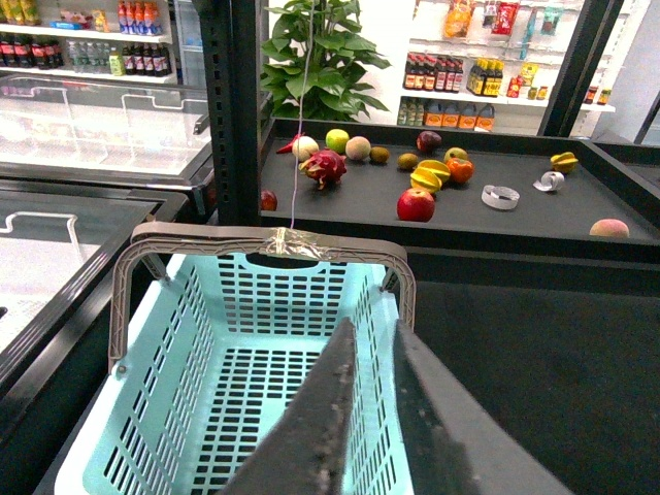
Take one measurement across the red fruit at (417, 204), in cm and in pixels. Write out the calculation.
Real size: about 9.4 cm
Endpoints: (397, 204), (434, 204)
Size in pixels = 434 - 397 = 37 px
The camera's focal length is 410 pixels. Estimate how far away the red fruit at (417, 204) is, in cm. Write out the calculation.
Depth = focal length * real size / size in pixels = 410 * 9.4 / 37 = 104.2 cm
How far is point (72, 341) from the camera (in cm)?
47.2
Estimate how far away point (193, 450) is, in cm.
52.1
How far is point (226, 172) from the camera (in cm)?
77.9
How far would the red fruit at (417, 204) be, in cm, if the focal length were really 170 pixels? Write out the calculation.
Depth = focal length * real size / size in pixels = 170 * 9.4 / 37 = 43.2 cm
